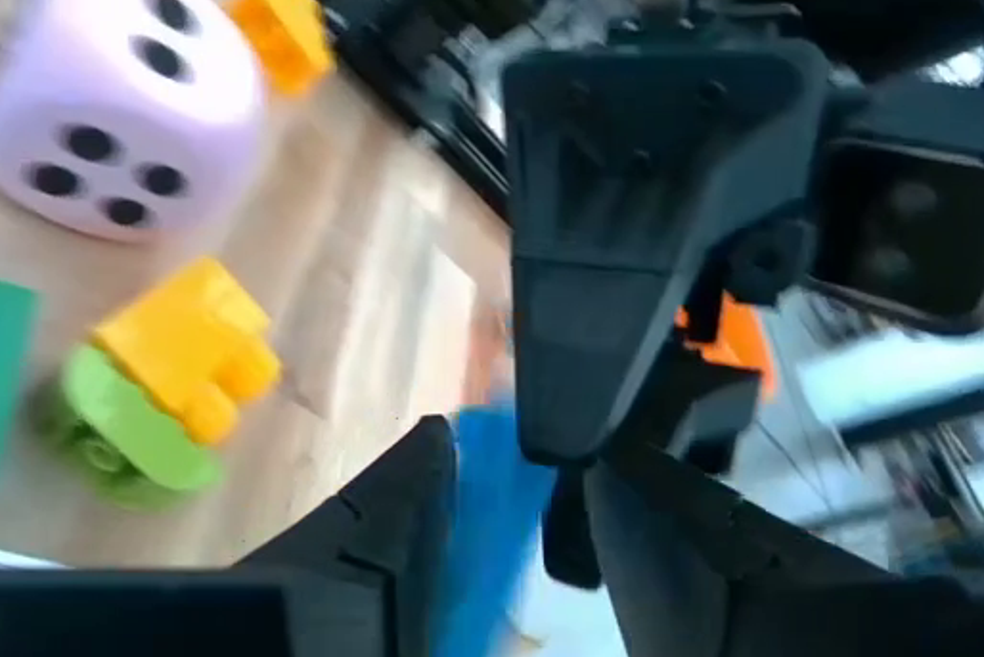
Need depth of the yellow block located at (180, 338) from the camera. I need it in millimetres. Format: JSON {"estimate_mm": 228}
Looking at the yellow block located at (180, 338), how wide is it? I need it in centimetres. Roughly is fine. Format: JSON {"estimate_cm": 6}
